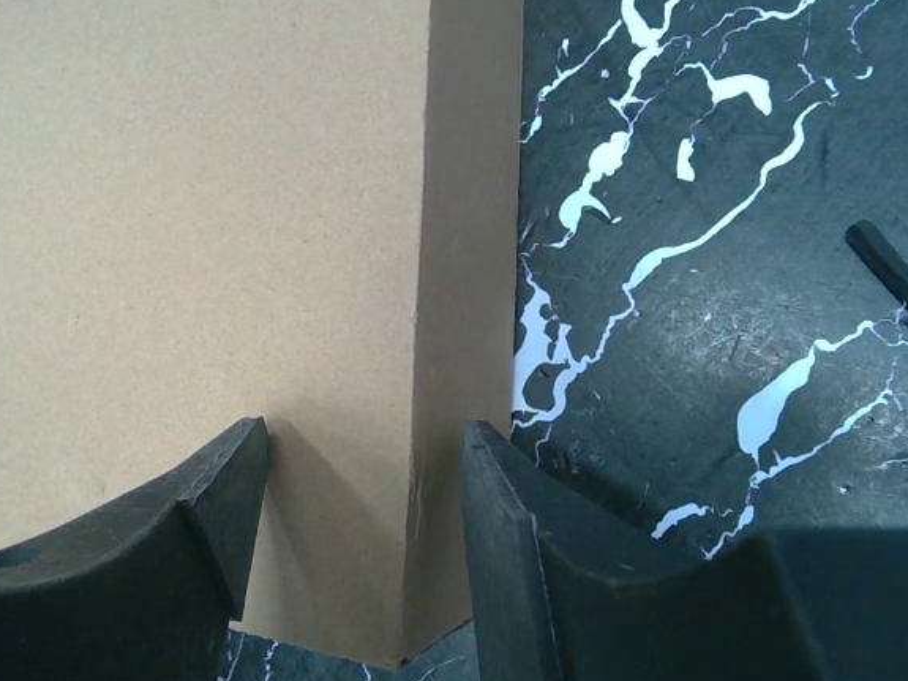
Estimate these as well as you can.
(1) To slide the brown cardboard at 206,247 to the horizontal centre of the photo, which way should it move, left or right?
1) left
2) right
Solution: 2
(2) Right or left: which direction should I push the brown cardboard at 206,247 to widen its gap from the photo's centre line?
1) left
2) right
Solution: 1
